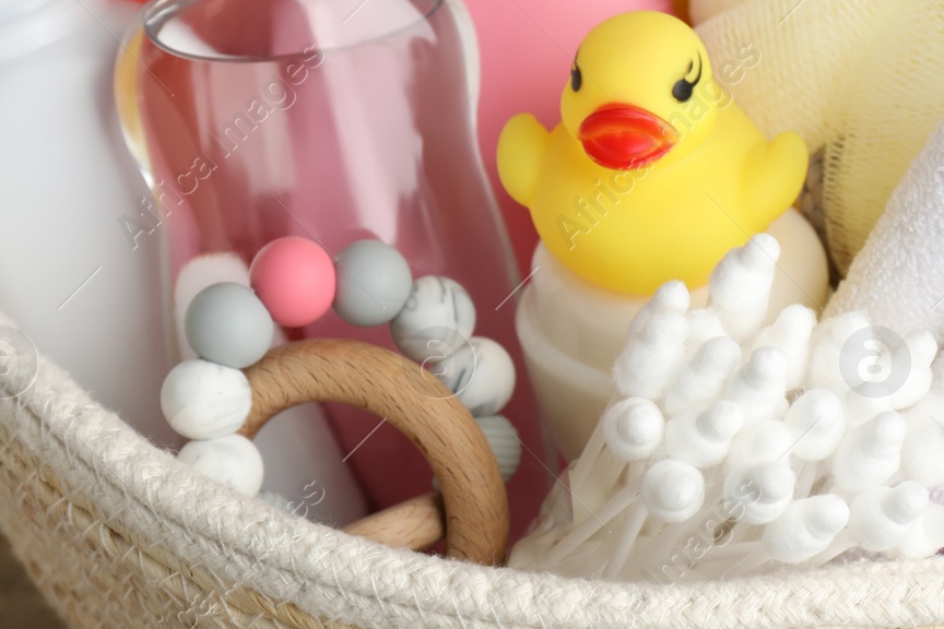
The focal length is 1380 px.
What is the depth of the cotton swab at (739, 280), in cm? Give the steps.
Opposite edges: (763, 232), (741, 341)
Real size ~ 2.3 cm
Size in the image = sqrt((763 - 741)**2 + (341 - 232)**2) = 111 px
Distance = focal length * real size / size in the image = 1380 * 2.3 / 111 = 28.6 cm
